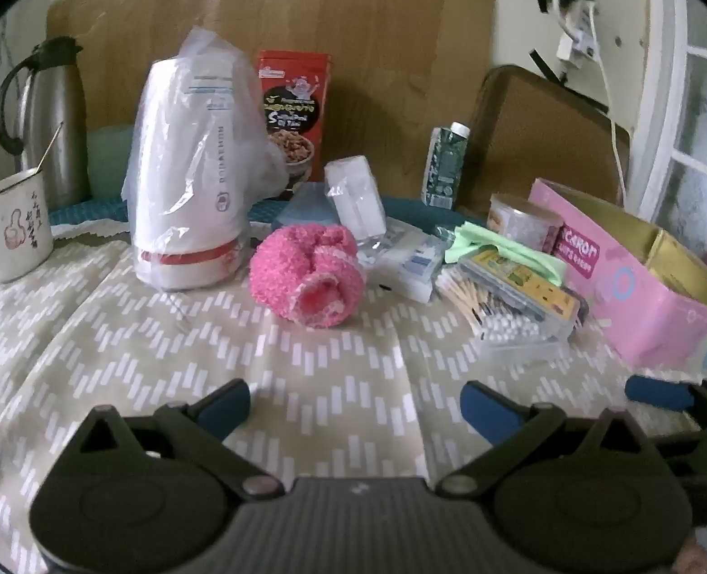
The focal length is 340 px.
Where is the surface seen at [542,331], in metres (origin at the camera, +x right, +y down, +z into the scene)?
(0.113, 0.025, 0.177)

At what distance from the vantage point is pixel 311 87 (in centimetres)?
32.4

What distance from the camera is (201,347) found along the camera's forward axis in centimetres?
15.9

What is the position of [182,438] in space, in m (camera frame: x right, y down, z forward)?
(-0.043, 0.037, 0.069)

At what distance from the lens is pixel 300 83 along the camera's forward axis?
0.32 m

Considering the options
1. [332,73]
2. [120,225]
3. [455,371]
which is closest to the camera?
[455,371]

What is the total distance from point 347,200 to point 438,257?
0.269ft

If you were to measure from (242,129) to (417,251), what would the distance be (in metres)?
0.16

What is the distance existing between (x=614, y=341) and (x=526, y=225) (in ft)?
0.46

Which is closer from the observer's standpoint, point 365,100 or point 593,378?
point 593,378

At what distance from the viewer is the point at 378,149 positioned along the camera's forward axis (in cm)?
47.0

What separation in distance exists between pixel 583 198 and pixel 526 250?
0.30 metres

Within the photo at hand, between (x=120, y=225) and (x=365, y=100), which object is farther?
(x=365, y=100)

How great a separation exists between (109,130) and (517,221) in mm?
532

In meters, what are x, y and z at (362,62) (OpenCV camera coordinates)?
(0.011, -0.318, 0.398)

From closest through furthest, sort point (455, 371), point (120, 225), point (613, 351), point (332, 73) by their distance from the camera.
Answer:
point (455, 371)
point (613, 351)
point (120, 225)
point (332, 73)

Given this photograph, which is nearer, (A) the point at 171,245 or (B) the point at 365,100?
(A) the point at 171,245

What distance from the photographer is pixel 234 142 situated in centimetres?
19.0

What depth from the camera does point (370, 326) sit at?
192mm

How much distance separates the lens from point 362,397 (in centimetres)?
14.8

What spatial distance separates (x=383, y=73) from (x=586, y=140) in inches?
14.32

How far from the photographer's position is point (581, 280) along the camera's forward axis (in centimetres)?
26.6

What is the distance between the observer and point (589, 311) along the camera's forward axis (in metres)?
0.24
